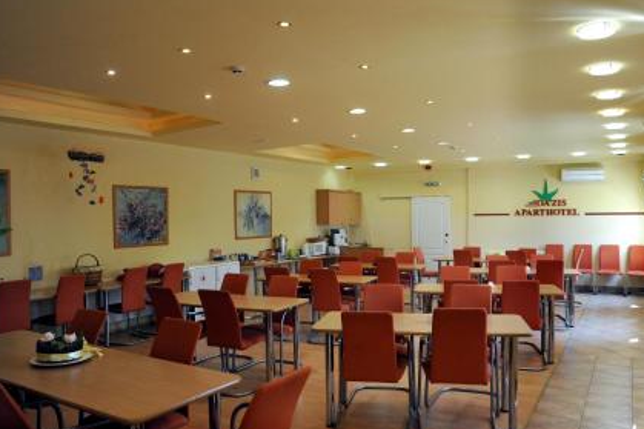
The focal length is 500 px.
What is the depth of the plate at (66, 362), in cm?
284.9
